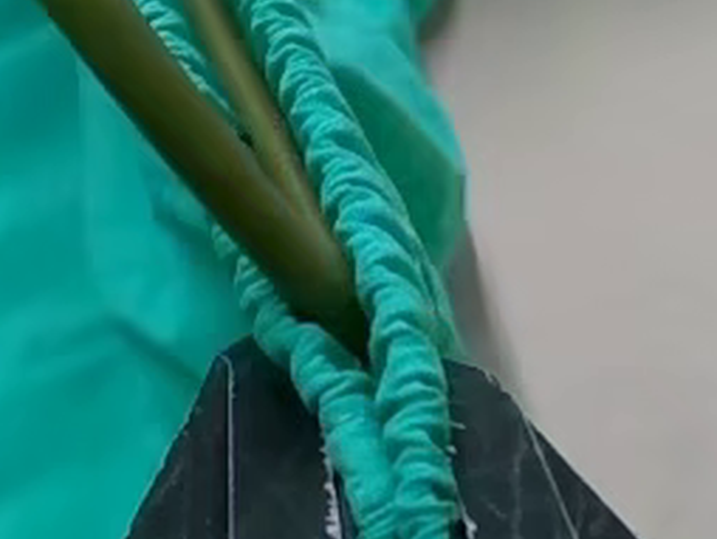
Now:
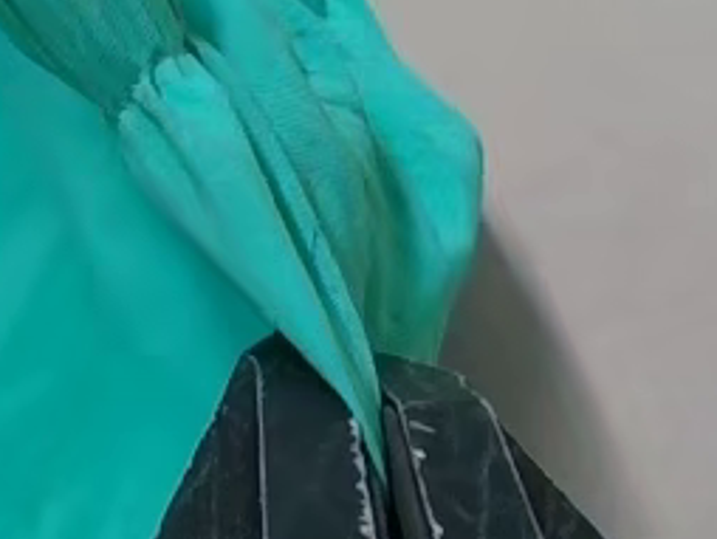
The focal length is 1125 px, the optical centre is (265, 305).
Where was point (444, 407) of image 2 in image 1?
on the gripper
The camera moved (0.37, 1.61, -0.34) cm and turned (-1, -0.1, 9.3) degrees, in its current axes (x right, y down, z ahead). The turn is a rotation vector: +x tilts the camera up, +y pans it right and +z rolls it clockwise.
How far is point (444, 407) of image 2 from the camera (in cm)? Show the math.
Match in image 1: it moves with the camera, so can't triangulate
Estimated depth ≈ 7.5 cm
